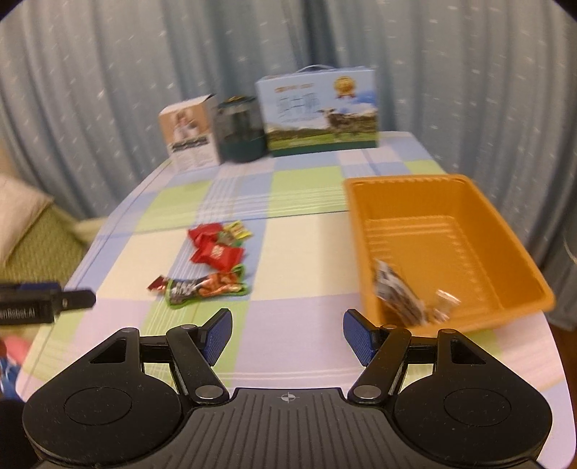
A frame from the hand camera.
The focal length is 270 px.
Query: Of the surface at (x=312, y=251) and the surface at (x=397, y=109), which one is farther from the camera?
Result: The surface at (x=397, y=109)
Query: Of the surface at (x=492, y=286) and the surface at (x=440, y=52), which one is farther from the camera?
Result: The surface at (x=440, y=52)
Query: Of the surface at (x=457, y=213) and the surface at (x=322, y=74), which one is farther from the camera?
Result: The surface at (x=322, y=74)
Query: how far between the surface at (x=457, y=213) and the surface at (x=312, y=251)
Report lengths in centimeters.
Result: About 25.0 cm
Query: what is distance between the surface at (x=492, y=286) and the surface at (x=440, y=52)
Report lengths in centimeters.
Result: About 73.6 cm
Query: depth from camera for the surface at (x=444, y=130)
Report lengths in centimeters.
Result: About 73.9 cm
